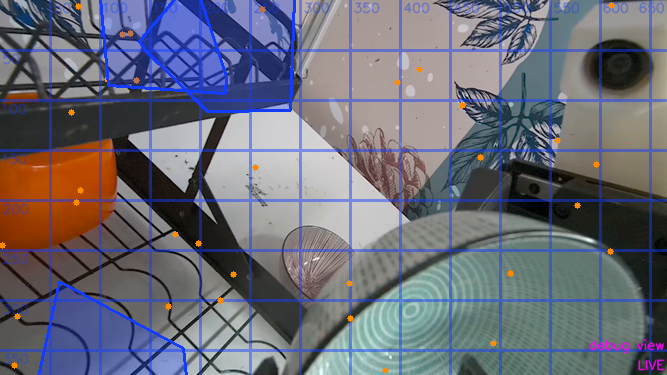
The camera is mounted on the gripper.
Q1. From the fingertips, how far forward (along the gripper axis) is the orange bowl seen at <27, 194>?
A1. Approximately 16.0 centimeters.

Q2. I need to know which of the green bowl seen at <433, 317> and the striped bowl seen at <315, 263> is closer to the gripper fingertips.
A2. Closer one's the green bowl.

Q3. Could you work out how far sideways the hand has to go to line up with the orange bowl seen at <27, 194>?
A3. I'd say 25.4 centimeters left.

